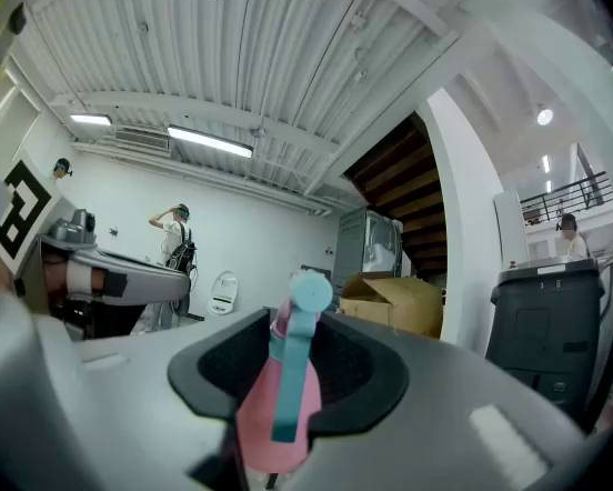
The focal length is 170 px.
> Which has the larger depth value, the spot at (x=251, y=83) or the spot at (x=242, y=237)?
The spot at (x=242, y=237).
> Let me check the distance from the spot at (x=251, y=83) to the spot at (x=357, y=268).
212cm.
> Please tell me the depth of the spot at (x=367, y=138) as seen from the camera.
150cm.
> Depth of the spot at (x=357, y=268) from the viewer?
156cm.
> From the viewpoint of this shot, is the spot at (x=418, y=121) under 90cm away? Write 1 for yes and 0 for no.
0
> Estimate the distance between the camera and the spot at (x=307, y=103).
141cm.
